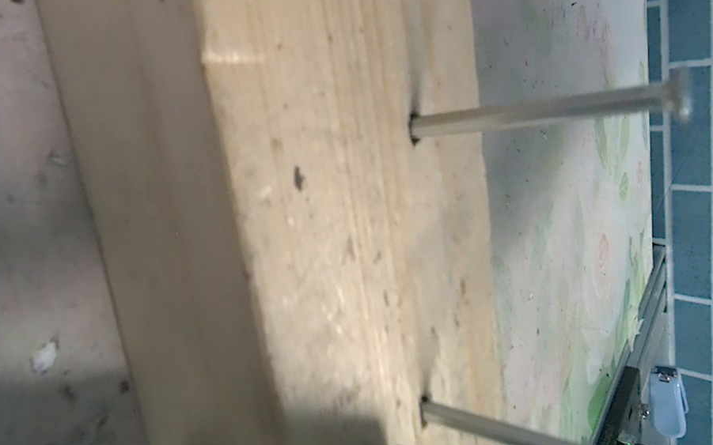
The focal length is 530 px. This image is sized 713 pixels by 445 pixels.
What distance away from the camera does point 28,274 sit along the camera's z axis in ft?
0.27

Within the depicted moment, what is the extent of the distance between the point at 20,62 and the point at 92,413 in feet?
0.19

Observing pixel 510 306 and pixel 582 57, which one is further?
pixel 582 57

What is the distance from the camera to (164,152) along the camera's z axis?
72 millimetres

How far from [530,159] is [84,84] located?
0.24 meters

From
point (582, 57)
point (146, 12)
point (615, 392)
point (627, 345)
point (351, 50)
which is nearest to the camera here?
point (146, 12)

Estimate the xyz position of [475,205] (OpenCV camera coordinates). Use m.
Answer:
(0.027, -0.004, 0.130)

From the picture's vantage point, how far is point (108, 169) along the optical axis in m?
0.08

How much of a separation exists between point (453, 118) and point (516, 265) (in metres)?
0.18

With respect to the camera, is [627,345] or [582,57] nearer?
[582,57]

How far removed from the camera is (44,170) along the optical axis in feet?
0.27

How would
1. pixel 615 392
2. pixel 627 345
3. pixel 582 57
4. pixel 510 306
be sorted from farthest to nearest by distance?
pixel 627 345 > pixel 615 392 > pixel 582 57 > pixel 510 306

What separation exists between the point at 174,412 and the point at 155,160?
1.72 inches

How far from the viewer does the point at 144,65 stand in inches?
2.70

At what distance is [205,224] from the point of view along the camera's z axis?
0.238 feet

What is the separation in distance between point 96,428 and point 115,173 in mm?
45

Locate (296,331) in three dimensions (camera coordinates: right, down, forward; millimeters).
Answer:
(-9, 14, 79)

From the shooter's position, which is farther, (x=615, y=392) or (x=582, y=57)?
(x=615, y=392)

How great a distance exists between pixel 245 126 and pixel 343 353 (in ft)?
0.13

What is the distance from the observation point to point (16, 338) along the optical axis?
0.270 ft

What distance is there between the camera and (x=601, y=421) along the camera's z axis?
440mm

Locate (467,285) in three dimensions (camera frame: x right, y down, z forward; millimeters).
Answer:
(24, 13, 129)

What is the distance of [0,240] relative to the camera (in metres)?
0.08
